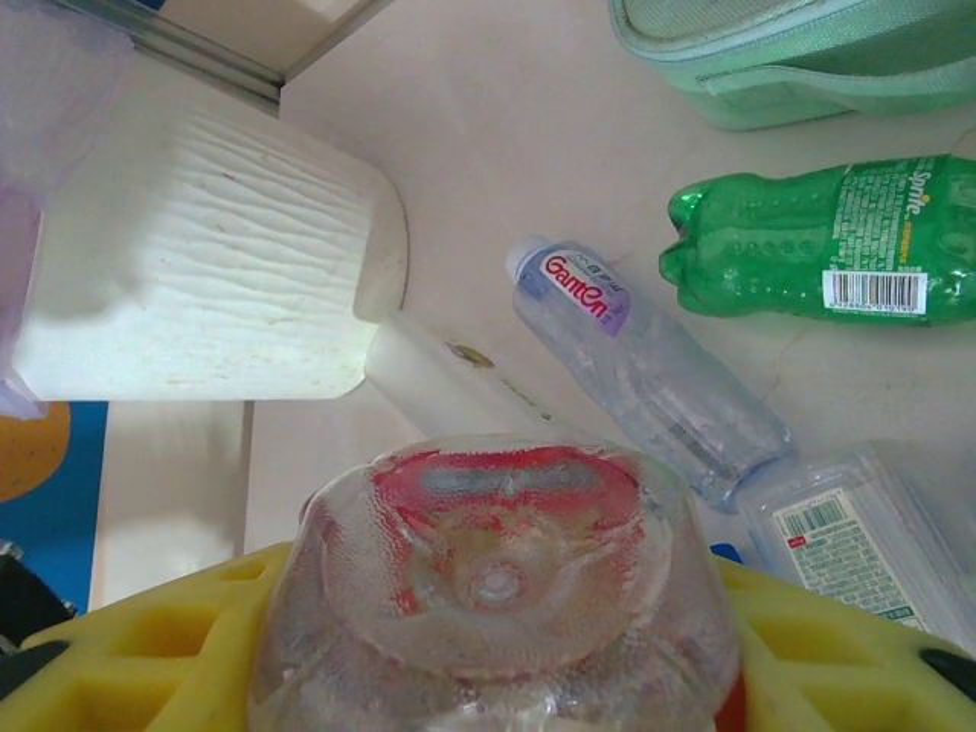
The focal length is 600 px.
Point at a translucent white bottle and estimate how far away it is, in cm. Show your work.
Position in the image: (673, 397)
Endpoints: (601, 404), (679, 325)
Size in the image = √((679 - 601)² + (404 - 325)²) = 111 px
Physical size ≈ 5.2 cm
Distance = focal length × physical size / size in the image = 600 × 5.2 / 111 = 28.1 cm
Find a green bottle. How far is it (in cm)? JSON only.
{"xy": [865, 243], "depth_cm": 20.2}
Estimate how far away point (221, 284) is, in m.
0.373
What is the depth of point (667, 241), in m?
0.321
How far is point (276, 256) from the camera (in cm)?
39.5
